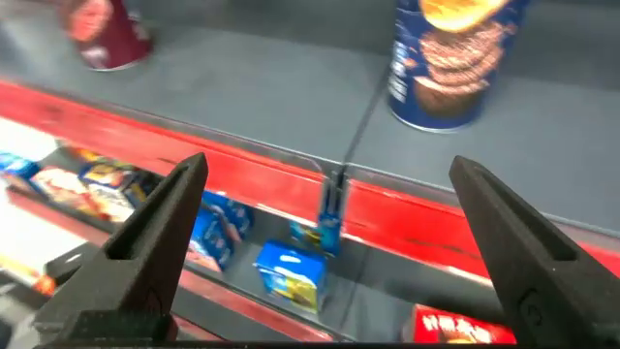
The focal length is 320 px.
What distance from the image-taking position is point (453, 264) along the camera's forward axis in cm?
18.7

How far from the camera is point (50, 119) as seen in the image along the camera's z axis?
11.95 inches
